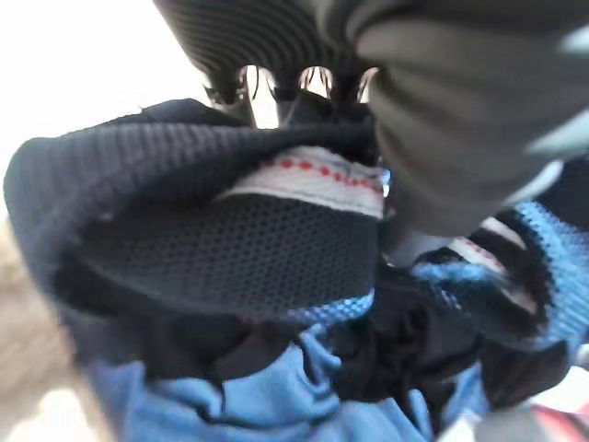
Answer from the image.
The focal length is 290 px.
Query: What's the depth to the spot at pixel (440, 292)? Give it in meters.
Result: 0.074 m.
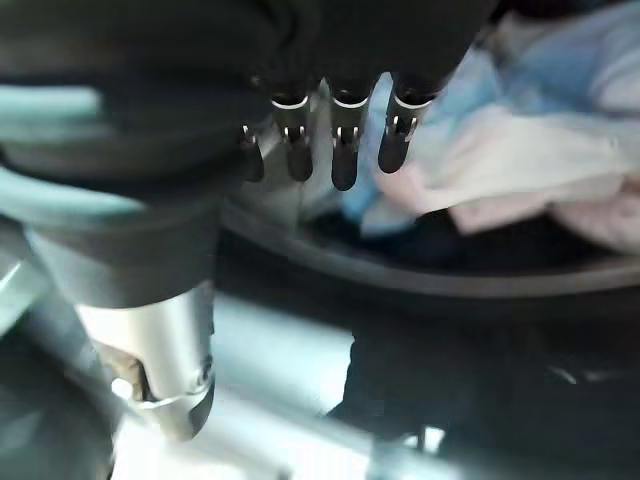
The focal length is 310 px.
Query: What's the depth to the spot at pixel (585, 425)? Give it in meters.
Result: 0.158 m.
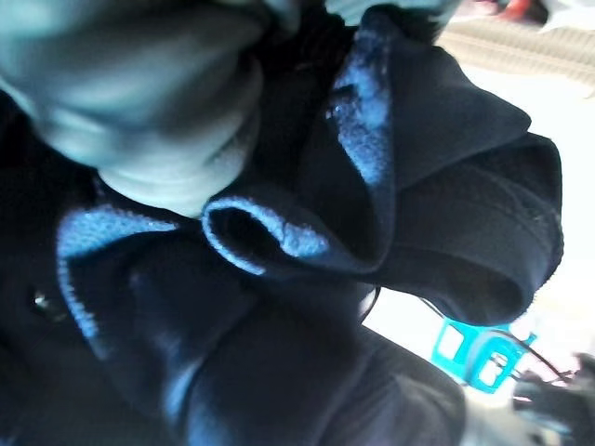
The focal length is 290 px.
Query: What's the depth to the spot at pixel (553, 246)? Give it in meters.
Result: 0.084 m.
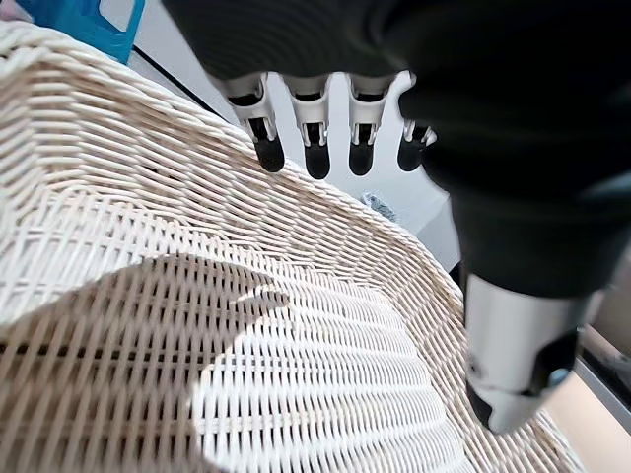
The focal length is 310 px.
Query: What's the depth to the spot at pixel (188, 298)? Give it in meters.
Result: 0.159 m.
